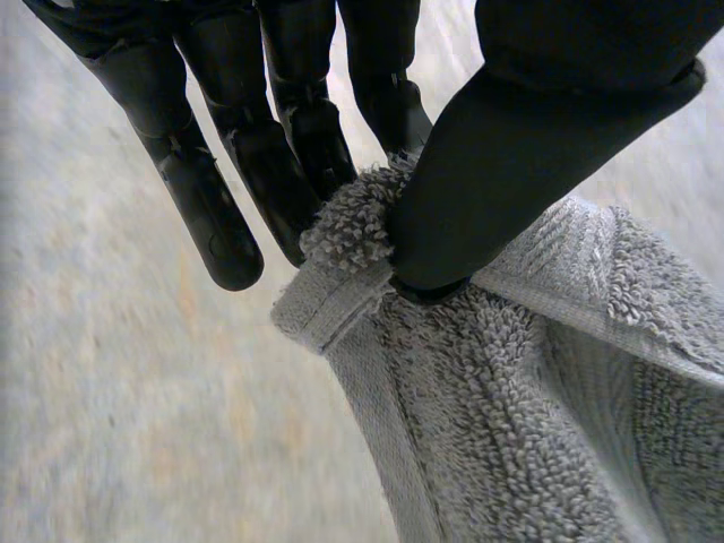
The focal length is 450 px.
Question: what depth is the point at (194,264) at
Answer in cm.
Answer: approximately 56.3cm

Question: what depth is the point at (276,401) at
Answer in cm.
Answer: approximately 52.4cm

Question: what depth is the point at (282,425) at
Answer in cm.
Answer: approximately 51.6cm

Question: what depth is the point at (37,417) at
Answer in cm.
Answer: approximately 49.1cm

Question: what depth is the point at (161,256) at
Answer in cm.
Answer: approximately 56.2cm

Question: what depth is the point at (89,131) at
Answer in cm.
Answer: approximately 59.9cm

